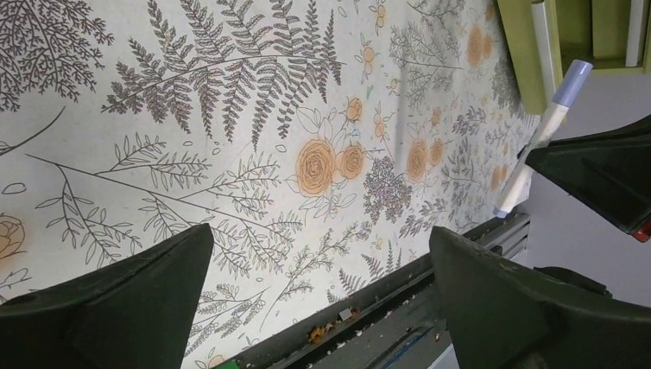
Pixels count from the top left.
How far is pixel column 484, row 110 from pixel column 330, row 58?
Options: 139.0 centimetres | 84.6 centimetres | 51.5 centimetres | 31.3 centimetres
31.3 centimetres
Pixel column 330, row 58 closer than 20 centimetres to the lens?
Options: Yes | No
No
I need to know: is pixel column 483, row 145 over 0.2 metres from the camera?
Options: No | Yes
Yes
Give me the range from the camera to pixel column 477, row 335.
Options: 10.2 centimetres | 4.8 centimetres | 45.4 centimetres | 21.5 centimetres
10.2 centimetres
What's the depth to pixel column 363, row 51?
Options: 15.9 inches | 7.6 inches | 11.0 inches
11.0 inches
